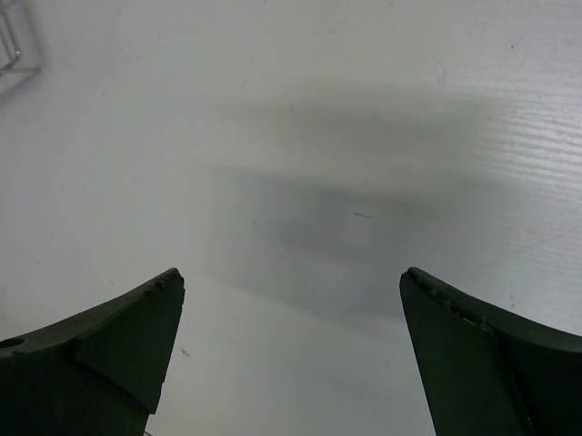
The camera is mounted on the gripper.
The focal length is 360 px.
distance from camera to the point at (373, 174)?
21 cm.

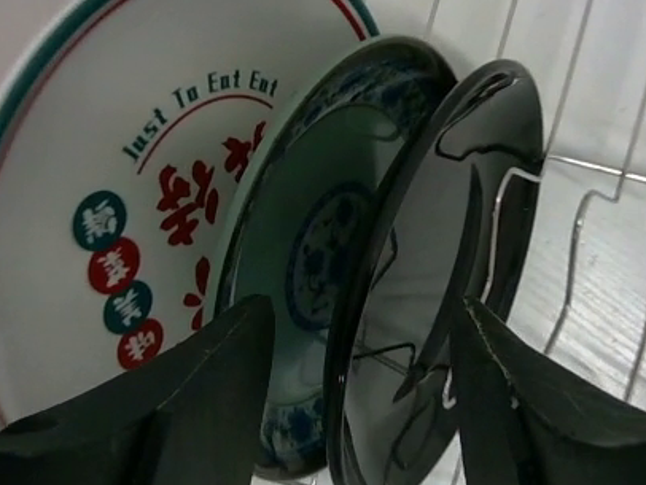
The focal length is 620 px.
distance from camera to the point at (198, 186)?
19 cm.

